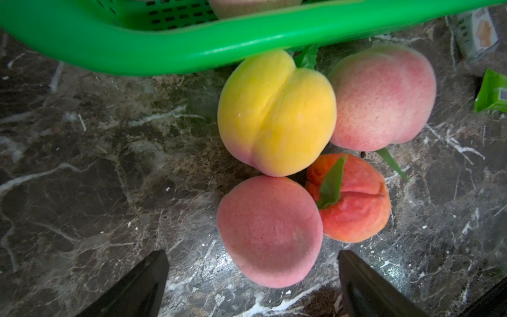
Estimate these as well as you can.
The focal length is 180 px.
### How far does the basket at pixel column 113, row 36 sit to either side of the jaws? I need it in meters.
0.047 m to the left.

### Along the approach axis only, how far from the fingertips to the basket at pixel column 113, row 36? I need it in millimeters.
10 mm.

